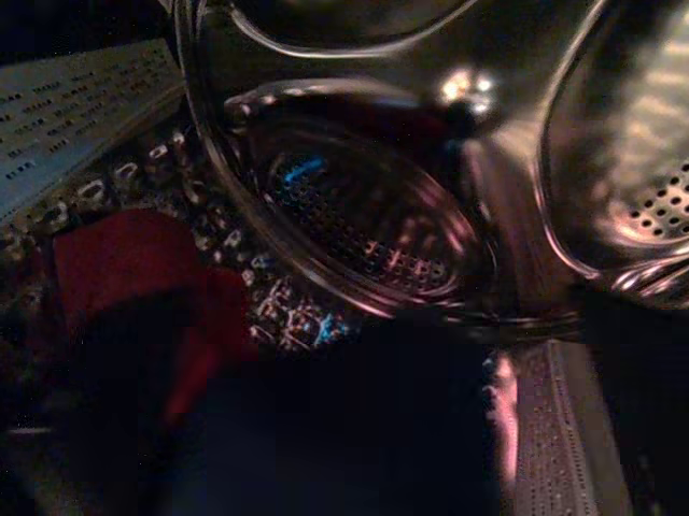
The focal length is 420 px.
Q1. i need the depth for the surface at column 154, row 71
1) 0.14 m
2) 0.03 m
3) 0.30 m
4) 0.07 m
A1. 3) 0.30 m

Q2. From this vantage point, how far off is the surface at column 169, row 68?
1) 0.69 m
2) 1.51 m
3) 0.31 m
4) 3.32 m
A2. 3) 0.31 m

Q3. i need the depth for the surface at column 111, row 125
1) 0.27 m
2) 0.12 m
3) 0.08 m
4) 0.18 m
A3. 1) 0.27 m

